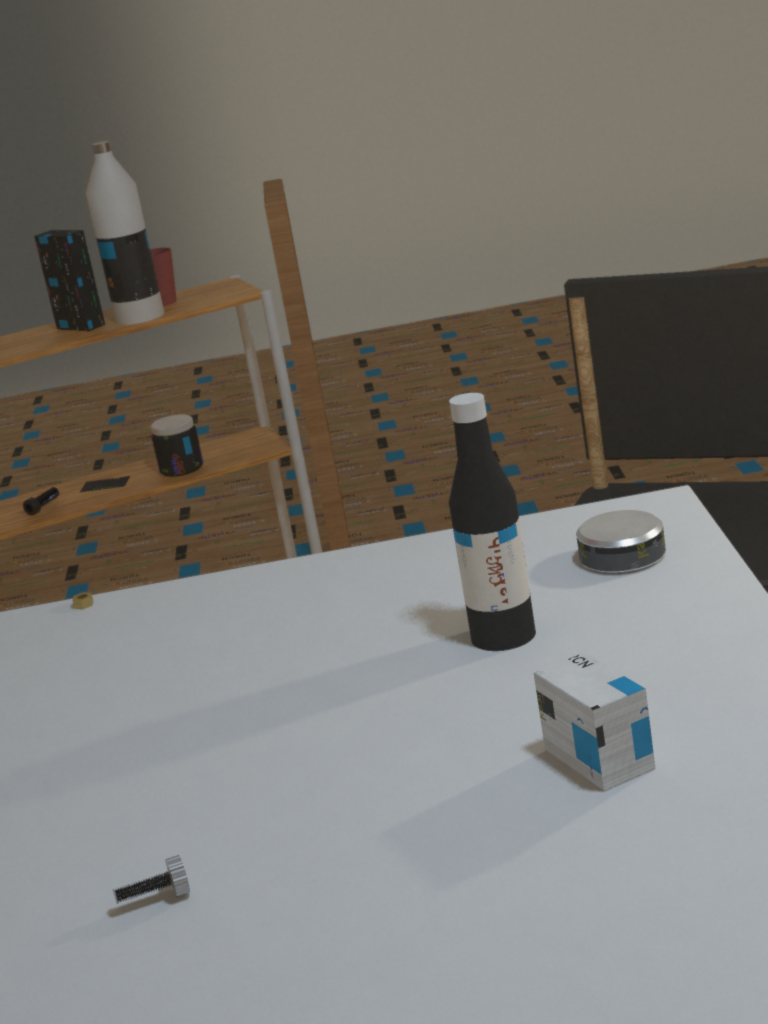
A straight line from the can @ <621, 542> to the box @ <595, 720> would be 39 centimetres long.
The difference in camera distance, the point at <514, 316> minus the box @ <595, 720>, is 477 centimetres.
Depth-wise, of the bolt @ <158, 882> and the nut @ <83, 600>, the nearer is the bolt.
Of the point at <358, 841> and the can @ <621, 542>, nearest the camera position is the point at <358, 841>.
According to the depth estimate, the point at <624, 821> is 123 centimetres from the camera.
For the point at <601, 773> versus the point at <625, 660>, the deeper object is the point at <625, 660>.
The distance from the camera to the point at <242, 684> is 155 centimetres.
